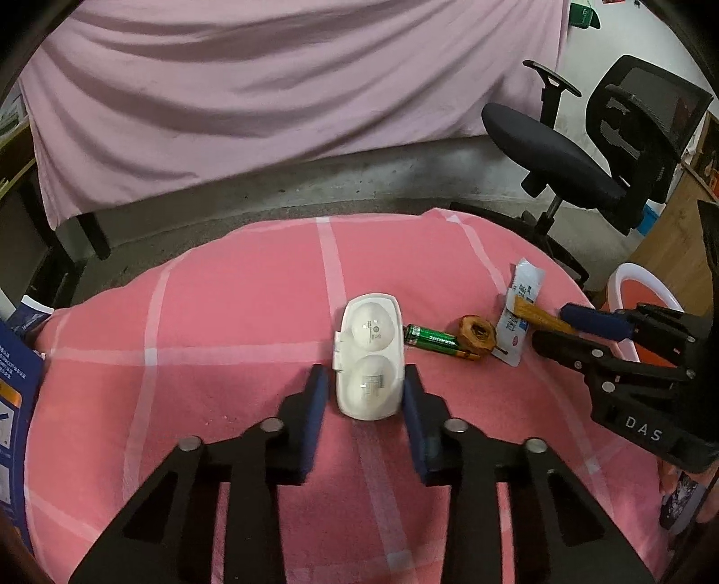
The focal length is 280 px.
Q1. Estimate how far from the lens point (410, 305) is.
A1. 14.3 cm from the camera.

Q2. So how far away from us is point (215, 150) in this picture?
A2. I'd estimate 62.9 cm.

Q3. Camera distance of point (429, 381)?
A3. I'd estimate 12.0 cm.

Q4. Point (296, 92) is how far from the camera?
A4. It's 57.9 cm away.

